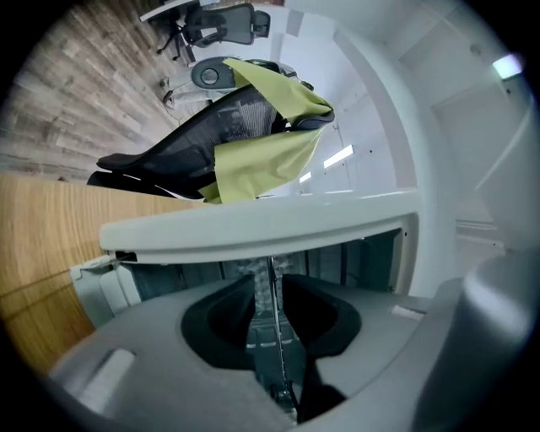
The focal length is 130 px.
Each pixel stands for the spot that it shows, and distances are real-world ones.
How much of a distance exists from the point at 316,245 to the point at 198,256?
74 millimetres

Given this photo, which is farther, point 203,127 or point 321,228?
point 203,127

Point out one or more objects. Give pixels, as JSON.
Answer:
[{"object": "wire rack", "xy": [276, 325]}]

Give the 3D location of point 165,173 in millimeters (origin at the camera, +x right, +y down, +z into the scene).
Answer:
(-320, -129, 323)

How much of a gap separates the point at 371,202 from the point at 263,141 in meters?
0.36

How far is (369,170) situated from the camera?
2223 mm

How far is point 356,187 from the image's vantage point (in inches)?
107.15

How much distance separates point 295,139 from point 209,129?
0.853ft

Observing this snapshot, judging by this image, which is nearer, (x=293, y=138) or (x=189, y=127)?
(x=189, y=127)

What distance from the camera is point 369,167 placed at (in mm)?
2200

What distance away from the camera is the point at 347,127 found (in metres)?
2.38

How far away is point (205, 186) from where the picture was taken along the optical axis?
544 millimetres

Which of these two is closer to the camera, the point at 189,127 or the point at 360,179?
the point at 189,127

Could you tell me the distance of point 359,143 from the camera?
224.7 centimetres

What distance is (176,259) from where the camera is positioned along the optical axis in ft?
0.20

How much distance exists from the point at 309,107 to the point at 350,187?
10.923 ft

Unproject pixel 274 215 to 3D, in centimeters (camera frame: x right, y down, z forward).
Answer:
(0.3, 0.0, 5.7)

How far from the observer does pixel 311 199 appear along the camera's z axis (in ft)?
0.20
